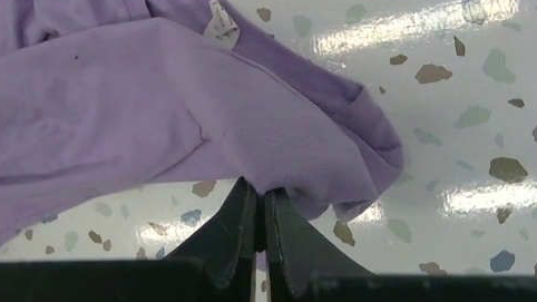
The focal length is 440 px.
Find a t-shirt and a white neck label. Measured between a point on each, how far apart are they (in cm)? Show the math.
T-shirt: at (68, 94), depth ≈ 33.7 cm
White neck label: at (221, 27), depth ≈ 30.1 cm
Offset across the image ≈ 12.9 cm
Depth offset = 33.7 − 30.1 = 3.6 cm
Total distance = √(offset across the image² + depth offset²) = √(12.9² + 3.6²) = 13.4 cm
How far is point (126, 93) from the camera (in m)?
0.33
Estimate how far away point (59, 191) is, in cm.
34.9
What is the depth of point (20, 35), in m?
0.34
